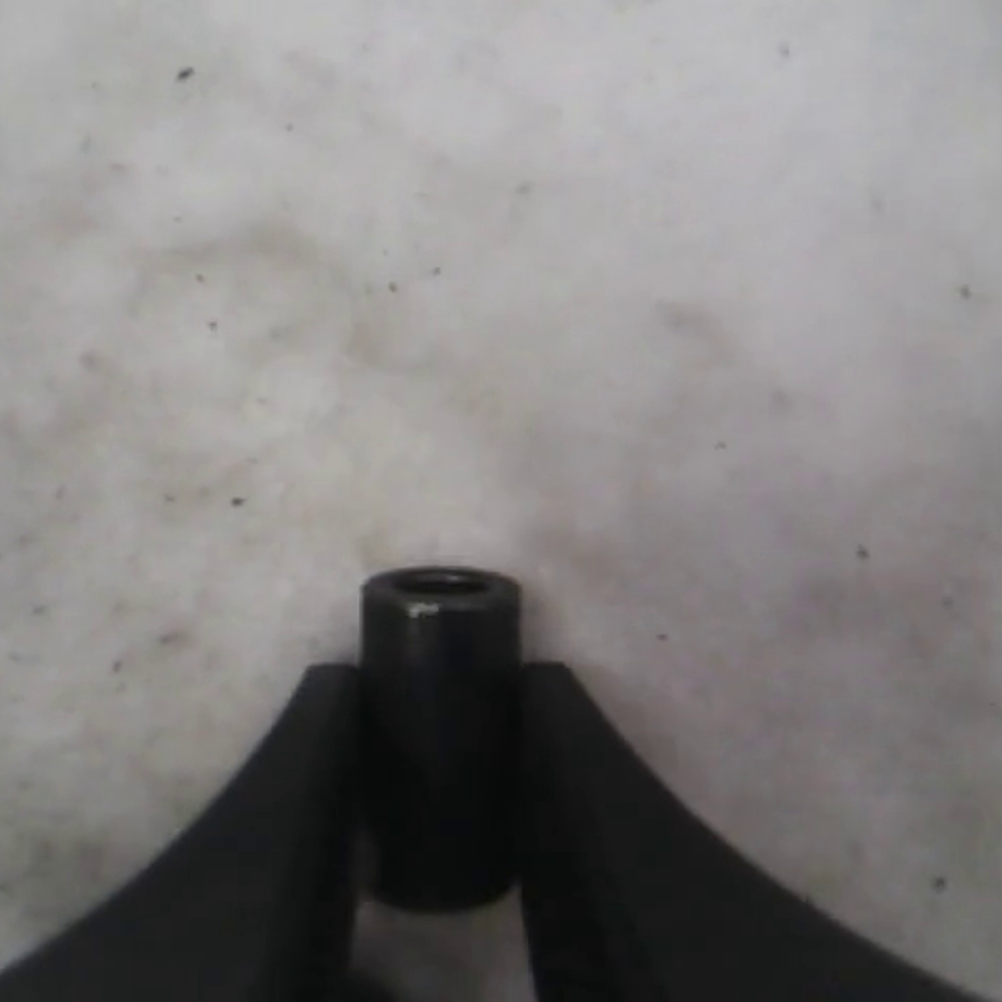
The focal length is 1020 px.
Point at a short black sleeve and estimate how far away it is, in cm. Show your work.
Location: (441, 627)
Endpoints: (440, 568), (440, 909)
Span in pixels = 909 - 568 = 341 px
Actual span ≈ 3.5 cm
Depth = focal length * actual span / span in pixels = 1020 * 3.5 / 341 = 10.5 cm
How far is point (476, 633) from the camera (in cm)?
10.4
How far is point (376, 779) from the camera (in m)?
0.107
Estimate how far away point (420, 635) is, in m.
0.103
